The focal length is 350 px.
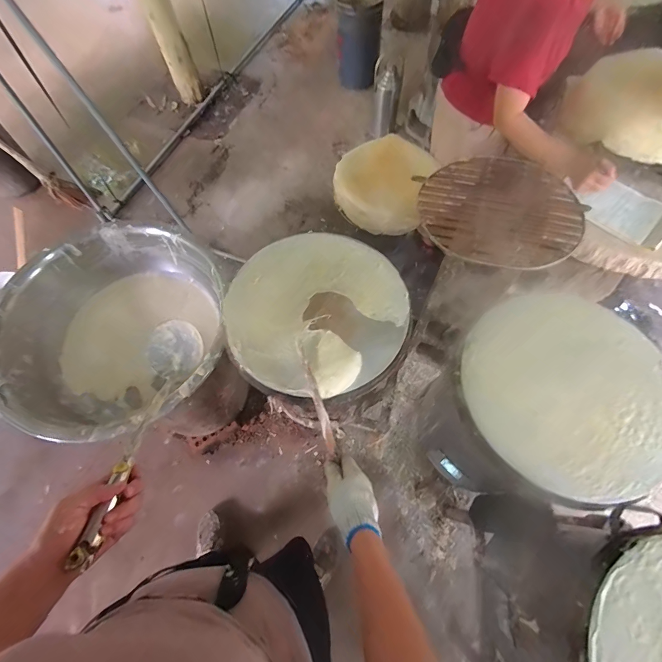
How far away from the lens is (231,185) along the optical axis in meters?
2.061

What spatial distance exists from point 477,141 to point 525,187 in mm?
415

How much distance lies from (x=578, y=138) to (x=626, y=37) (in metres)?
1.099

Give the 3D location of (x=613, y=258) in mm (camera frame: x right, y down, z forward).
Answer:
(741, -190, 914)

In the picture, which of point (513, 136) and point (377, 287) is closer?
point (377, 287)

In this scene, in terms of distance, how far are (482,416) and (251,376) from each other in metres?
0.447

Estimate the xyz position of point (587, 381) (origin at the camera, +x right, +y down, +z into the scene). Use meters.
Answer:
(0.462, 0.092, 0.629)

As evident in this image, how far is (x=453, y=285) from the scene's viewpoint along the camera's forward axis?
106.1 cm

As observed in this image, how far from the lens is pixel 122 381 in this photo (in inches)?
38.20

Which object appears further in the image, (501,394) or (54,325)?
(54,325)

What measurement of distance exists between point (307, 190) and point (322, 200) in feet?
0.606

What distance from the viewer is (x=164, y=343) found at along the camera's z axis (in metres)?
0.593

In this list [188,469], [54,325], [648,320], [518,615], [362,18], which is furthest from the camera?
[362,18]

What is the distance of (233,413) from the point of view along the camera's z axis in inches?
52.93

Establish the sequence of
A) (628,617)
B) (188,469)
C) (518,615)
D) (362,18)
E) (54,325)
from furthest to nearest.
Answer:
(362,18)
(188,469)
(54,325)
(518,615)
(628,617)

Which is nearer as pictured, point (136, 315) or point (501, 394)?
point (501, 394)

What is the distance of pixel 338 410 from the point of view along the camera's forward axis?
0.927 metres

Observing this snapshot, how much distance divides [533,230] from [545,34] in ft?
1.422

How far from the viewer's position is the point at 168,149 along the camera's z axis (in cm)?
223.3

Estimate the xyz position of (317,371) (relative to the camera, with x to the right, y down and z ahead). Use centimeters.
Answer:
(-2.6, 7.8, 66.7)

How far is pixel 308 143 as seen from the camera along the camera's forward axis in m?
2.109

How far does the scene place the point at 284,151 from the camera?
2.113 m

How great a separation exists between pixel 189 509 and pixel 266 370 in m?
0.966
